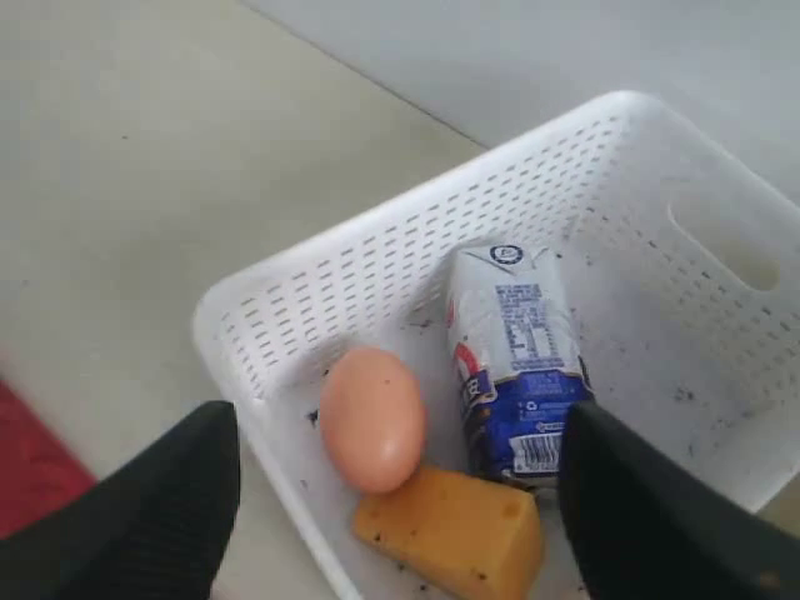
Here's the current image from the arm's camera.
Is the fingertip distance to the egg at pixel (370, 403) shorter than 18 cm? Answer yes or no.
Yes

Is the fingertip distance to the white basket at pixel (618, 184) shorter than 9.3 cm? Answer yes or no.
No

